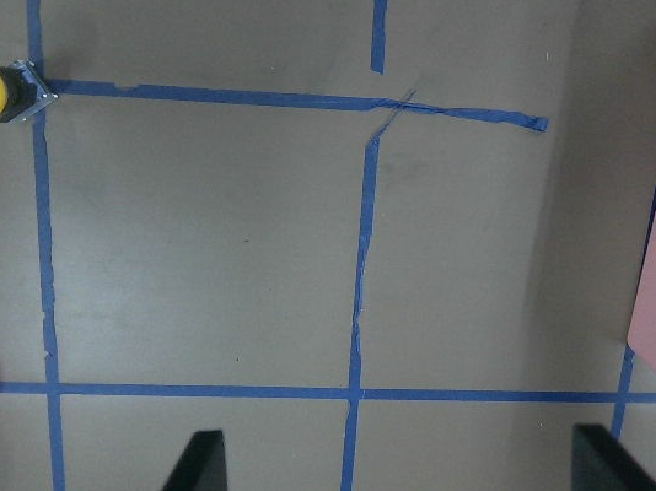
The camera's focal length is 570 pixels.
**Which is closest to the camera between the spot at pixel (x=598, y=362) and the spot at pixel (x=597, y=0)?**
The spot at pixel (x=597, y=0)

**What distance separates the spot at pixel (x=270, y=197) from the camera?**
43.7 centimetres

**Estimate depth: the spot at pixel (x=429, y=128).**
42.9 centimetres

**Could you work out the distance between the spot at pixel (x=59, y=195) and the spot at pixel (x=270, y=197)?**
15.6 centimetres

